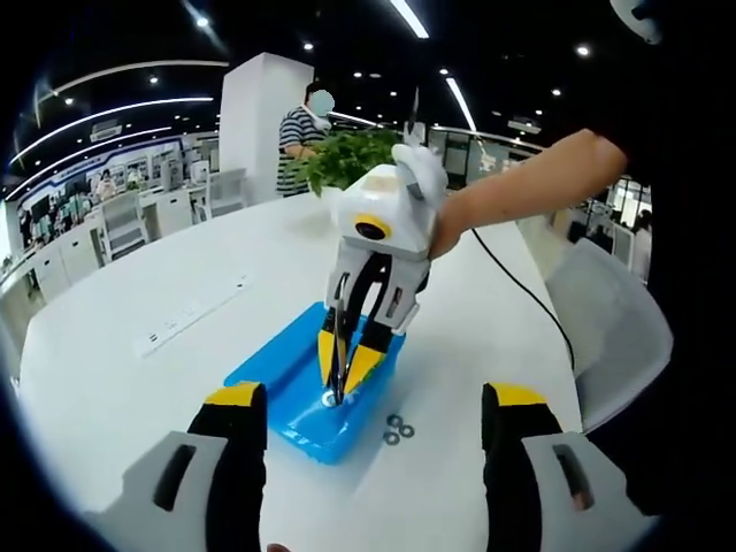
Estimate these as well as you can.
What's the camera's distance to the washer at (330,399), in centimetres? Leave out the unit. 19.9
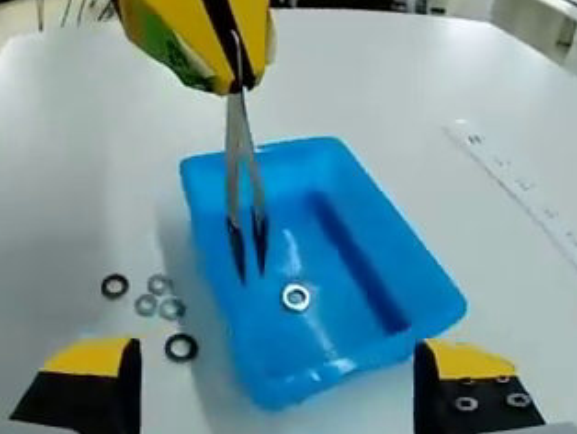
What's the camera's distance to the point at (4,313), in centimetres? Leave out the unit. 20.3
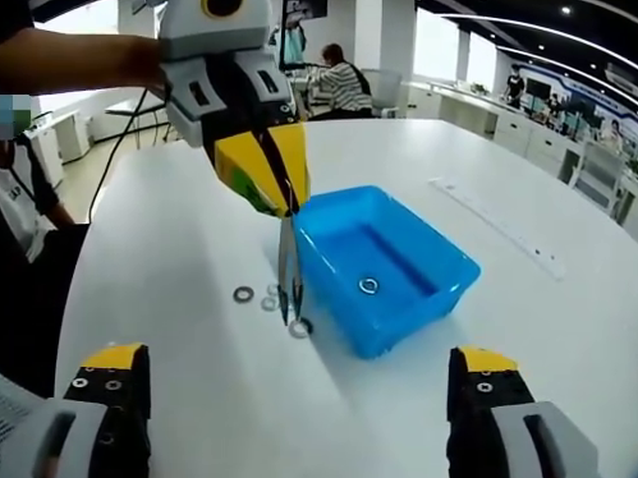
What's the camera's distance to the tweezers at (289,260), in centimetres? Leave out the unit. 14.8
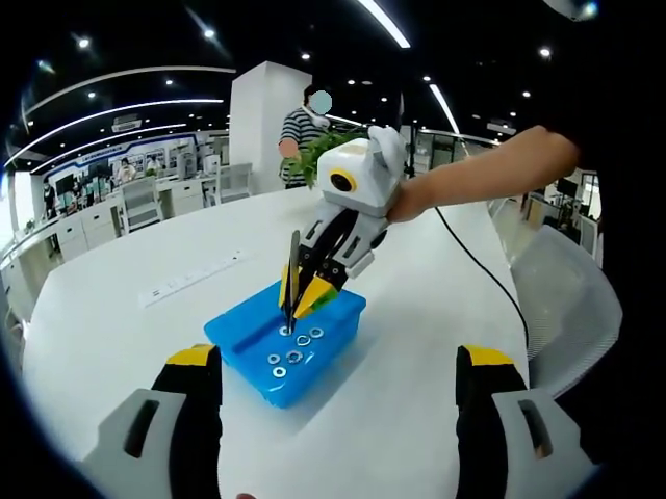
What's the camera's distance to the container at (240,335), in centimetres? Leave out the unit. 24.6
